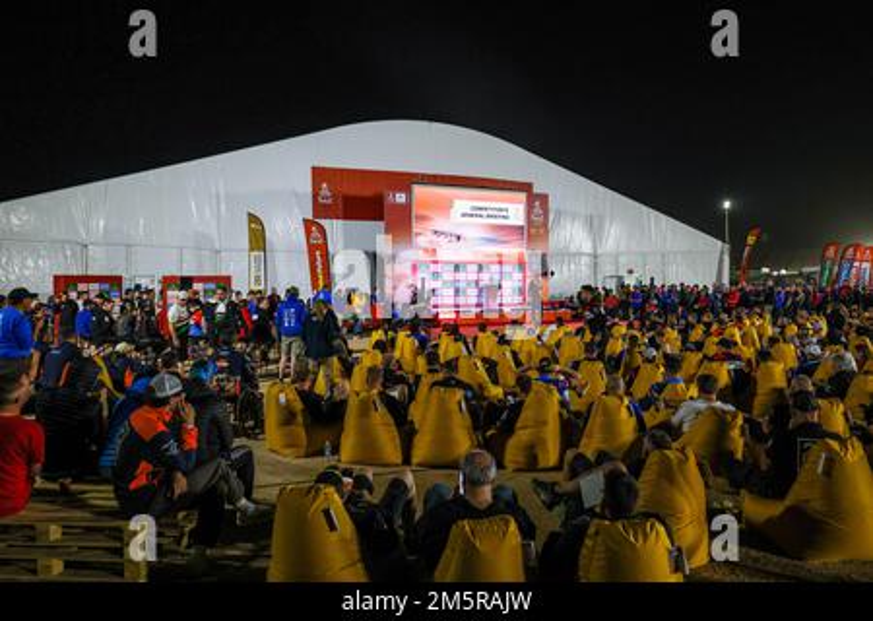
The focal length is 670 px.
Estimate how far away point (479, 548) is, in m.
2.919
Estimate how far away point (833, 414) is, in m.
5.664
